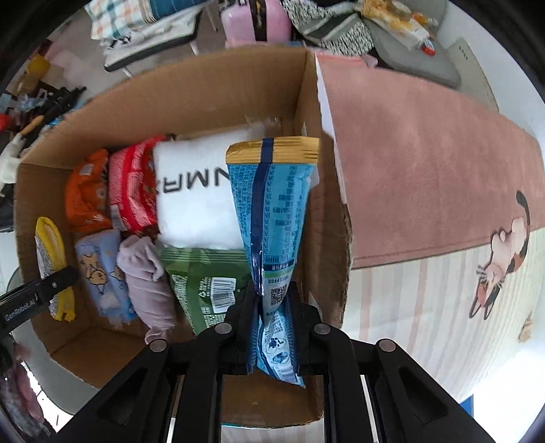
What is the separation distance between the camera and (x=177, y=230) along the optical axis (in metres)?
0.155

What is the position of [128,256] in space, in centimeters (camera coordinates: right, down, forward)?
(-13.1, 3.0, 16.1)

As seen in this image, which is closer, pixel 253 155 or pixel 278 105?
pixel 253 155

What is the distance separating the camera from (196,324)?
5.98 inches

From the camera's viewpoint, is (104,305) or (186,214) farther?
(104,305)

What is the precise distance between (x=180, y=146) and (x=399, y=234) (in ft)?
0.772

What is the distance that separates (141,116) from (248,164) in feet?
0.464

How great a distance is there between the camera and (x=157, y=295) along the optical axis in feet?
0.572

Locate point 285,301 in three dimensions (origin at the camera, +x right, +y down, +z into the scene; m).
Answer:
(0.006, 0.038, 0.096)

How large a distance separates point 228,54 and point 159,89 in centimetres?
5.7

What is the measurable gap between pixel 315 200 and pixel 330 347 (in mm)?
95

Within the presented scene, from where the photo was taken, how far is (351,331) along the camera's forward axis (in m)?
0.215

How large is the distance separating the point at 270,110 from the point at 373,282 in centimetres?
20.6

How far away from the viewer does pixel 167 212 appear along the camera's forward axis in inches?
5.97

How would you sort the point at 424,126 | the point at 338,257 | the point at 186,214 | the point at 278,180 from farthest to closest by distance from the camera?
the point at 424,126 > the point at 186,214 > the point at 338,257 > the point at 278,180

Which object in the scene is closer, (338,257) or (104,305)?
(338,257)

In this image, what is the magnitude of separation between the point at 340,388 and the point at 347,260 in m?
0.063

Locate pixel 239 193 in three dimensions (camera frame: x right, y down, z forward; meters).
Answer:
(-0.013, -0.011, 0.084)

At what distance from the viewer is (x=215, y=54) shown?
96 millimetres

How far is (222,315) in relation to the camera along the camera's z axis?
15.1cm

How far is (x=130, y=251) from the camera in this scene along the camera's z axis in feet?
0.523

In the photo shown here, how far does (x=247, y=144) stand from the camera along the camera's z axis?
0.265 feet

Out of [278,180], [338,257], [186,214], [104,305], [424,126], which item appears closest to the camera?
[278,180]
